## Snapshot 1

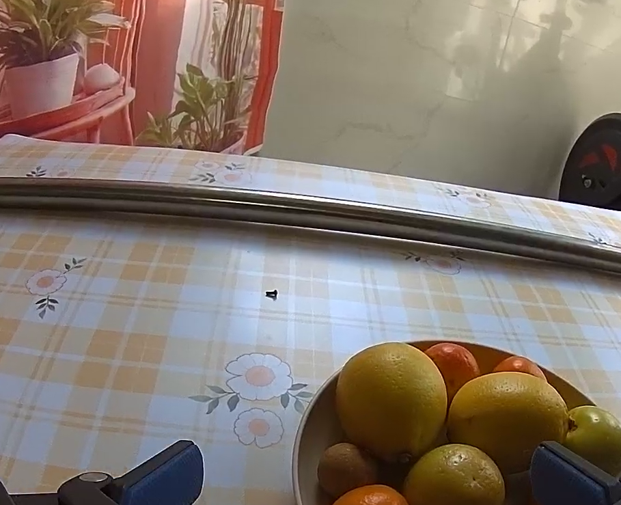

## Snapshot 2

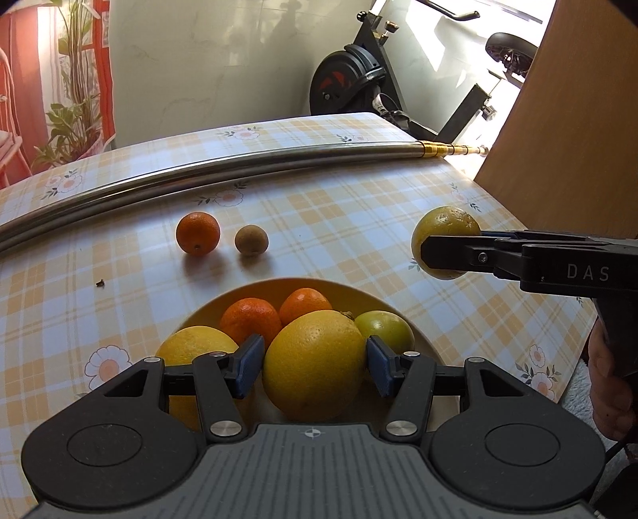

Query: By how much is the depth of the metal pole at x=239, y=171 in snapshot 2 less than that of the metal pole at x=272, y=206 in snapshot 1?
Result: 11.5 centimeters
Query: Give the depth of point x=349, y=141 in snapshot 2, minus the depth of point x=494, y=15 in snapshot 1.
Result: -89.5 centimeters
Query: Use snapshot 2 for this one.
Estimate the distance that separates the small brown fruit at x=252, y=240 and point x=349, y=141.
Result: 29.6 centimeters
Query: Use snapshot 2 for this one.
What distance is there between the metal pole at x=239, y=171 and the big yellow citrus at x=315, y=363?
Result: 25.9 centimeters
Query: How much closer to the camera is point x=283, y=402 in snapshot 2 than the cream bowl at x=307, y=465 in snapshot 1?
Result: 10.1 centimeters
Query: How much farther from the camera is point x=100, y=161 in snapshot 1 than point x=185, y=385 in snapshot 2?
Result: 42.8 centimeters
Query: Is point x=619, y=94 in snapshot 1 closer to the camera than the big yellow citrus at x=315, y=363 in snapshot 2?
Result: no
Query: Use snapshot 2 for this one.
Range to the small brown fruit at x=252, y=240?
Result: 24.4 centimeters
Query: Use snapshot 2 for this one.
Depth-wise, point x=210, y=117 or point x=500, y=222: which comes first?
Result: point x=500, y=222
